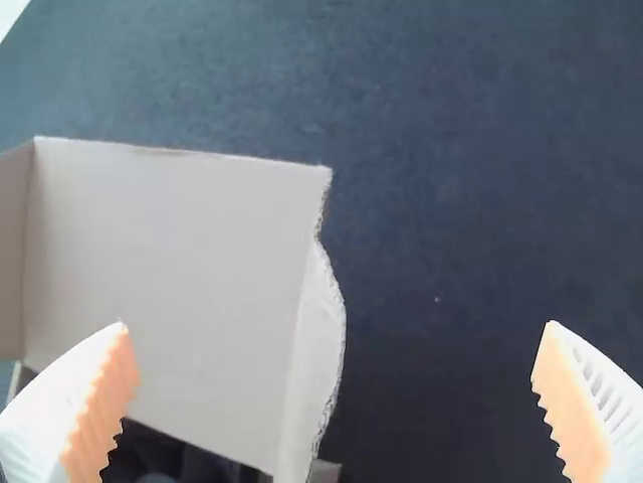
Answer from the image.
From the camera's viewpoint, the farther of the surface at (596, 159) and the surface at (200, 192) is the surface at (596, 159).
